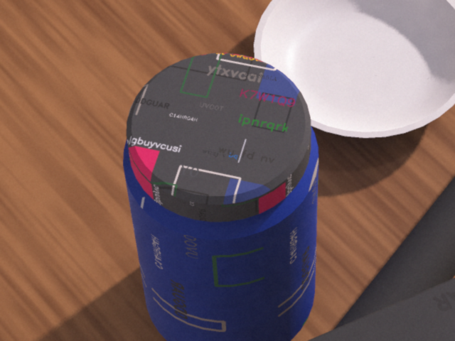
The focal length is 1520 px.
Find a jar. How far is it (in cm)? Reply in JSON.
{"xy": [224, 199], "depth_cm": 50.1}
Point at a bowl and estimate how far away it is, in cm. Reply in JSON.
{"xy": [364, 60], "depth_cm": 67.6}
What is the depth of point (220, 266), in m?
0.53
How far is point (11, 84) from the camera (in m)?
0.68
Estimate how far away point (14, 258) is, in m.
0.63
